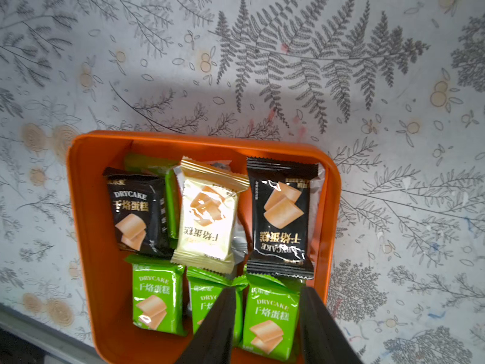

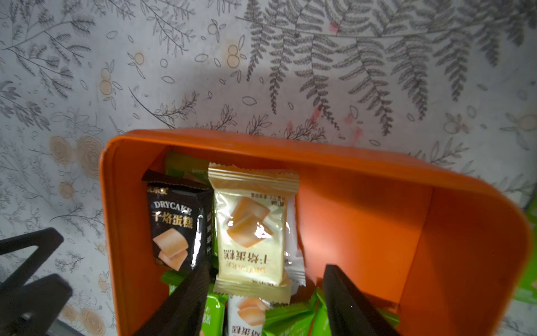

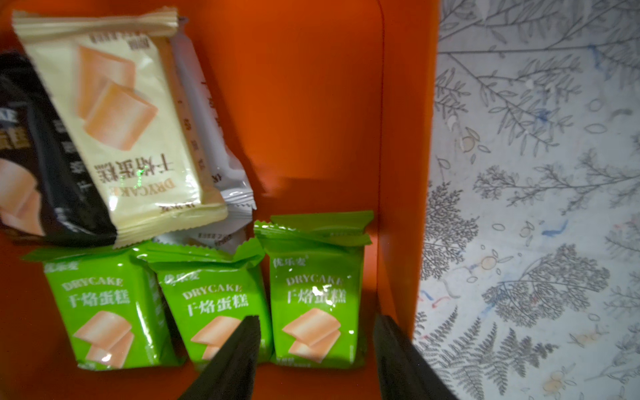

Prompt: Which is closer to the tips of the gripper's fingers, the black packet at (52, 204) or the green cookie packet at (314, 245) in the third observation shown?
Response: green cookie packet

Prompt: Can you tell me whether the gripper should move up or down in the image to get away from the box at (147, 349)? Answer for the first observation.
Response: up

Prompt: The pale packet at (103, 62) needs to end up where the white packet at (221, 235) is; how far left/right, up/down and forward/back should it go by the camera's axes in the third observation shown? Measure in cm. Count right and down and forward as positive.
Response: [2.7, 6.1, 3.4]

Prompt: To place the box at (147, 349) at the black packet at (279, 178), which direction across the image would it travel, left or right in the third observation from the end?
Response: right

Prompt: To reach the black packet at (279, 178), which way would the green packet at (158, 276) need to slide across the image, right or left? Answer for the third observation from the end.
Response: right

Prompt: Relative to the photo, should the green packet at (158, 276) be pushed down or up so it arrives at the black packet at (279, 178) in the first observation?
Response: up

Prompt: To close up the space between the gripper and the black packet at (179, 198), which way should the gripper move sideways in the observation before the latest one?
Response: left

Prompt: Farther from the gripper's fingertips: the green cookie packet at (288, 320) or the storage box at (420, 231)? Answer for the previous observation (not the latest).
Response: storage box

